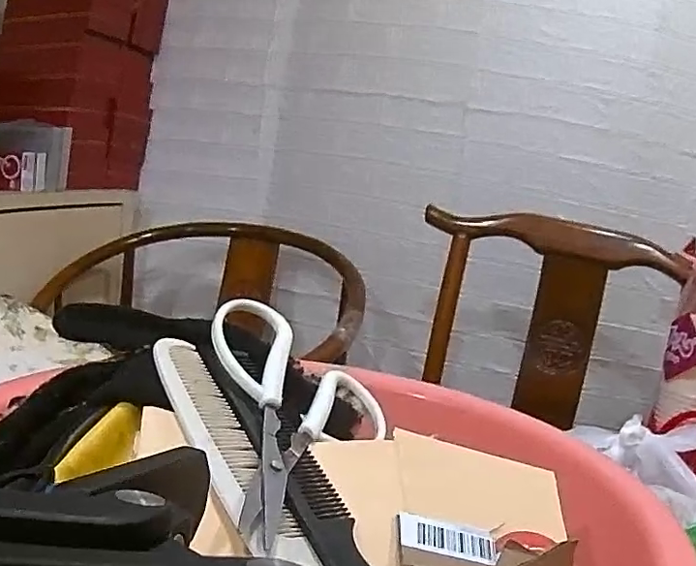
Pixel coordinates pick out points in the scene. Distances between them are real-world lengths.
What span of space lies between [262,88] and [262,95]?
1.7 cm

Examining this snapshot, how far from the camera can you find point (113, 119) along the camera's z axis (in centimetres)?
162.4

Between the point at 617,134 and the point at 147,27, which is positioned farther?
the point at 147,27

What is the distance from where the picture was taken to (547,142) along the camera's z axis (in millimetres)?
1467

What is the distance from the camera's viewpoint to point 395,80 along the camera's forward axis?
1.572 m

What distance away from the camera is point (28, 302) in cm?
135.9

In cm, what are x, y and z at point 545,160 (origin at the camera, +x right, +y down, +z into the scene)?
(40.7, -26.5, 147.2)

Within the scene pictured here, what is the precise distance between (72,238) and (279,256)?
0.466 metres

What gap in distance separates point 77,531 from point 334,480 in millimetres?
206

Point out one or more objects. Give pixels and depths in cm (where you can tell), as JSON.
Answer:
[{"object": "barcoded box", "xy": [449, 538]}, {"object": "pink basin", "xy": [633, 494], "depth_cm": 32.3}, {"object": "black comb", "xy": [352, 562]}, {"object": "white comb", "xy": [197, 388]}]

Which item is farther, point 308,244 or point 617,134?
point 308,244

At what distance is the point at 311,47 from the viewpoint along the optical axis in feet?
5.386

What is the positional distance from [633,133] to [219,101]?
958mm

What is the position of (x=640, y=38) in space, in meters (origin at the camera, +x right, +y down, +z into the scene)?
(0.599, -0.536, 1.385)

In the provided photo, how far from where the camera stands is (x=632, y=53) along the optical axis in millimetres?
1394

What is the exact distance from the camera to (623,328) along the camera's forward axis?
1459 millimetres

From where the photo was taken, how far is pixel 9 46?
4.809 ft
